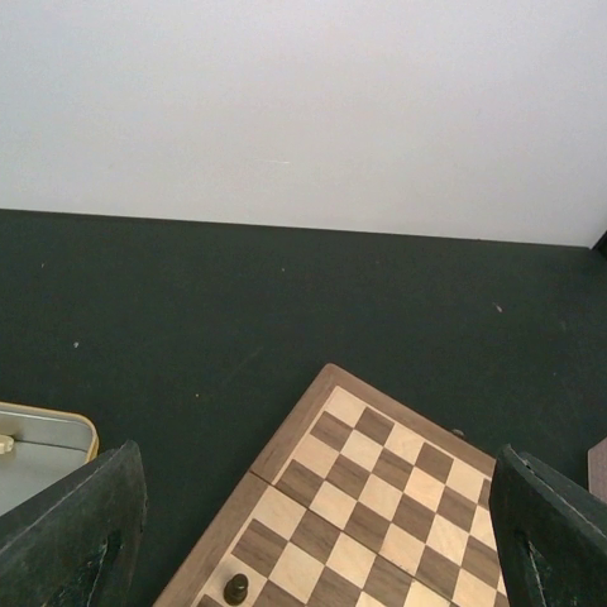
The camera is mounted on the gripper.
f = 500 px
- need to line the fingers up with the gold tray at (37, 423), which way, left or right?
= left
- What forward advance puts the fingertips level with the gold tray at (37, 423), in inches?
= 8.2
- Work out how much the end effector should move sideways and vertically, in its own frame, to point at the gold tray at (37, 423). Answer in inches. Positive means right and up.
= -8.1, -6.2
